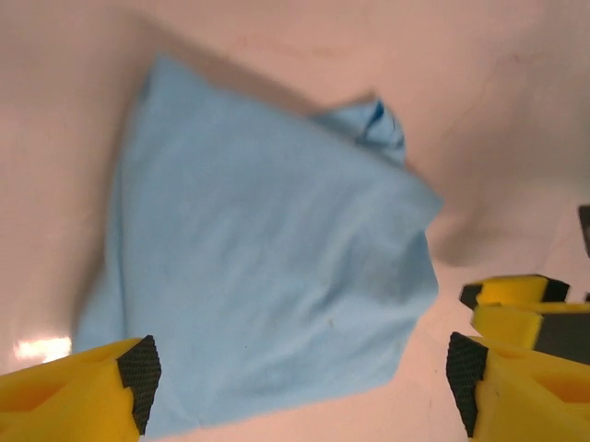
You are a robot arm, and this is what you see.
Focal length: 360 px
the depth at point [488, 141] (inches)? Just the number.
12.6
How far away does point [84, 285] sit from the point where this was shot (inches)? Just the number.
7.0
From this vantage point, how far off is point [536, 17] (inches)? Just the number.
12.3
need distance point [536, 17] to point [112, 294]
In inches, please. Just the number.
15.4
